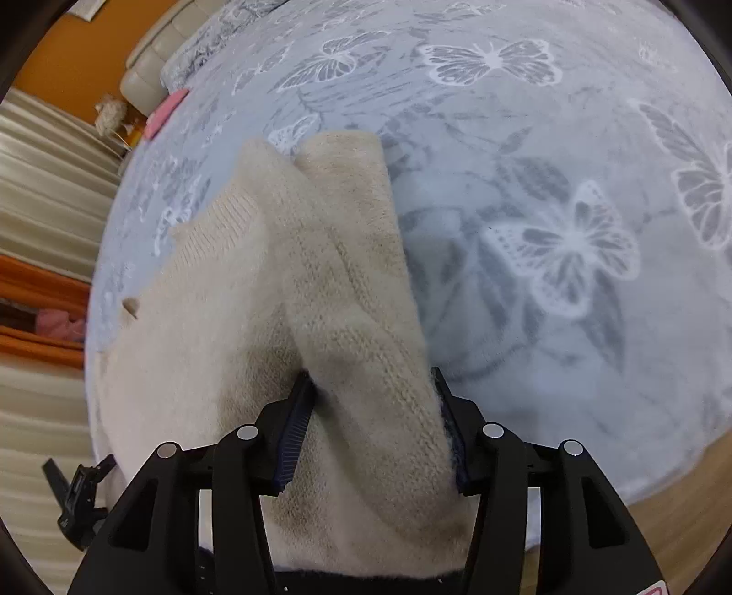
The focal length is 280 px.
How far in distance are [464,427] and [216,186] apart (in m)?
0.294

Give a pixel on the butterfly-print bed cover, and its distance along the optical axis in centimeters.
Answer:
(571, 247), 9.7 centimeters

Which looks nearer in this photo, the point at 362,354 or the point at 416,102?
the point at 362,354

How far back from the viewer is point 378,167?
0.140 meters

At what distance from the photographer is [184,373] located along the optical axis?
18.1 centimetres

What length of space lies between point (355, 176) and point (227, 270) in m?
0.104

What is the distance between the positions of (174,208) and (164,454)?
0.349 metres

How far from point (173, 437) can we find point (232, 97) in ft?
1.561

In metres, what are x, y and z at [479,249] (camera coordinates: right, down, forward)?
(0.049, -0.026, 0.117)

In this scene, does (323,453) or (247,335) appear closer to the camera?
(323,453)

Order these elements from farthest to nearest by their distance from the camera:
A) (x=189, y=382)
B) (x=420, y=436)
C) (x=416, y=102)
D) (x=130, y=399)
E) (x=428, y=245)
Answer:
1. (x=130, y=399)
2. (x=189, y=382)
3. (x=416, y=102)
4. (x=428, y=245)
5. (x=420, y=436)

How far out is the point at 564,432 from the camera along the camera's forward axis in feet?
0.275

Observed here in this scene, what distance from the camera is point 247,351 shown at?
14.2 cm

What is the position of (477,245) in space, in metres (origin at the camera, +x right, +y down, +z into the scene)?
(0.049, -0.028, 0.118)

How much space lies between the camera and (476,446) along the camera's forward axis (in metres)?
0.072

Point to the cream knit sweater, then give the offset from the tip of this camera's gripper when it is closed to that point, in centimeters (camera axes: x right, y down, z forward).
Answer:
[274,298], offset (-4.9, -4.2, 1.2)

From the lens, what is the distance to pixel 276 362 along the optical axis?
13.0 centimetres

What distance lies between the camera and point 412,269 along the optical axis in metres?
0.129

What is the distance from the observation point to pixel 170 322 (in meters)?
0.205
